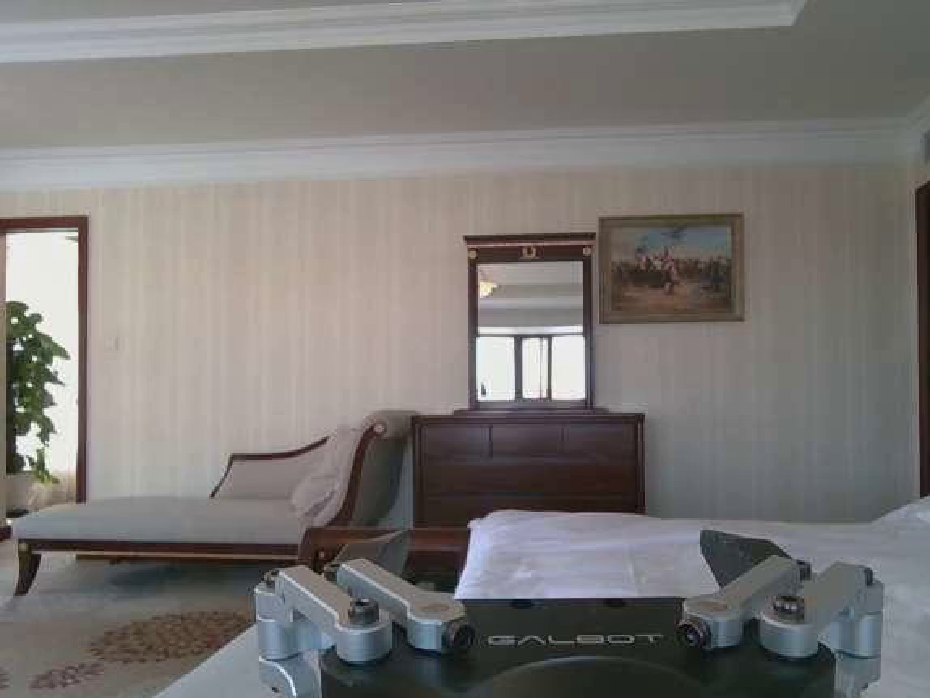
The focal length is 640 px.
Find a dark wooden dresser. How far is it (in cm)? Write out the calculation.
Position in the image: (483, 462)
Opposite edges: (413, 468), (642, 468)
Size in the image = 642 - 413 = 229 px
Actual size ≈ 112.2 cm
Depth = focal length * actual size / size in the image = 640 * 112.2 / 229 = 313.6 cm
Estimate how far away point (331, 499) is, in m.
2.961
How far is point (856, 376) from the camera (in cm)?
350.9
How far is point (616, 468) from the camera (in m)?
3.110
